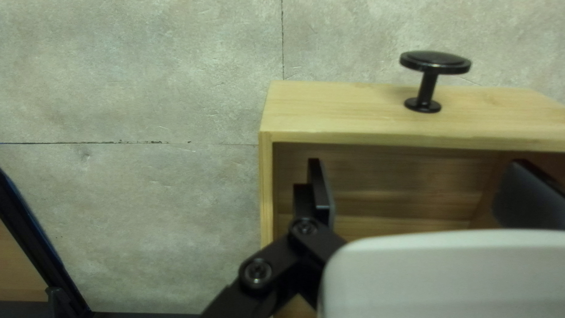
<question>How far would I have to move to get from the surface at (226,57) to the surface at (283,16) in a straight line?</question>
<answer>5.8 centimetres.</answer>
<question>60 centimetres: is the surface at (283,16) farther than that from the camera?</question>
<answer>No.</answer>
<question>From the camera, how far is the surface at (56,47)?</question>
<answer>26.6 centimetres.</answer>
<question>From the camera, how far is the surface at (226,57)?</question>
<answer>26.5 centimetres.</answer>
